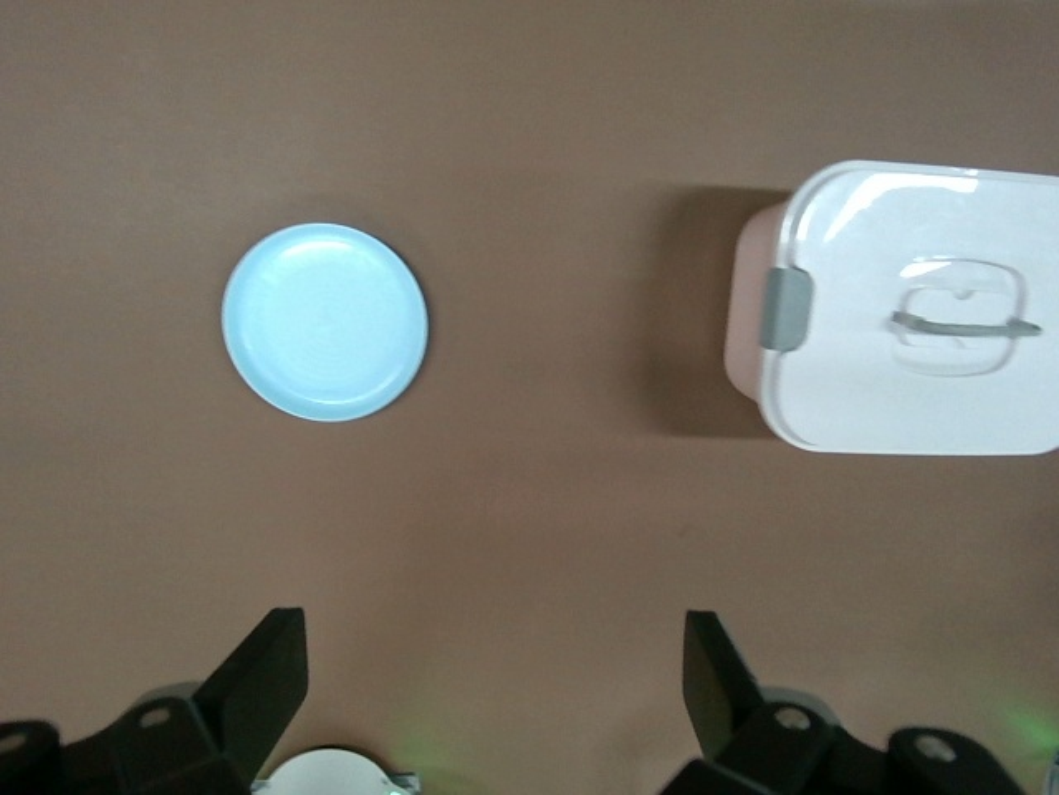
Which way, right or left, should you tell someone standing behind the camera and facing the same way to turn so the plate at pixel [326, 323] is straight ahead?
left
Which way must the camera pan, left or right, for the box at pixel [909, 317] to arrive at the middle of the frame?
right
